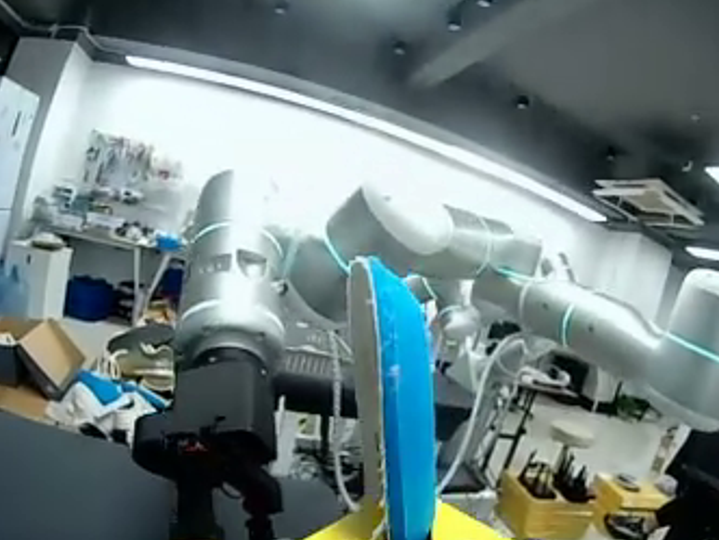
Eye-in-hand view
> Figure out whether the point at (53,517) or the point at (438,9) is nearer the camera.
point at (53,517)
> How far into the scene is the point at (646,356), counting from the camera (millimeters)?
444
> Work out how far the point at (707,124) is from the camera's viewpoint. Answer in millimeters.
3270
